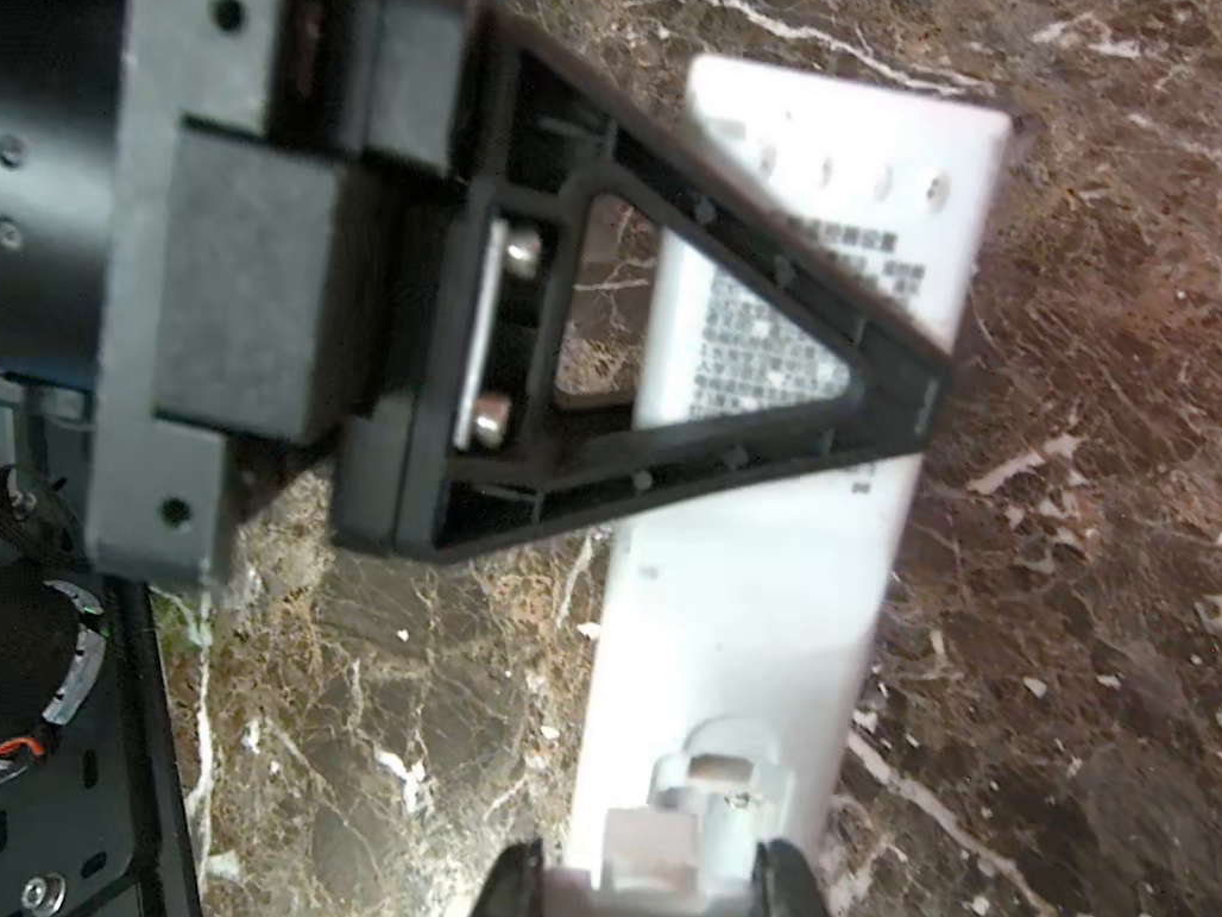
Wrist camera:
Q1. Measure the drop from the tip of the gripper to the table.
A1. The fingertips are 0.166 m off the table.

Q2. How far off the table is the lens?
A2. The lens's height over the table is 0.268 m.

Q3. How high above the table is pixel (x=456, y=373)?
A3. Pixel (x=456, y=373) is 0.195 m above the table.

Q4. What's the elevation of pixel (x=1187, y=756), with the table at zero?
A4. Measured up from the table, pixel (x=1187, y=756) is at 0.000 m.

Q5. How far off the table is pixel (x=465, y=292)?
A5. Measured up from the table, pixel (x=465, y=292) is at 0.201 m.

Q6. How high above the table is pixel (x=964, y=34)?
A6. Relative to the table, the height of pixel (x=964, y=34) is 0.000 m.

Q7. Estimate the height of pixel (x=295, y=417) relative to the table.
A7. Relative to the table, the height of pixel (x=295, y=417) is 0.211 m.

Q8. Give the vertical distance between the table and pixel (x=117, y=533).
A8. Measured up from the table, pixel (x=117, y=533) is at 0.210 m.

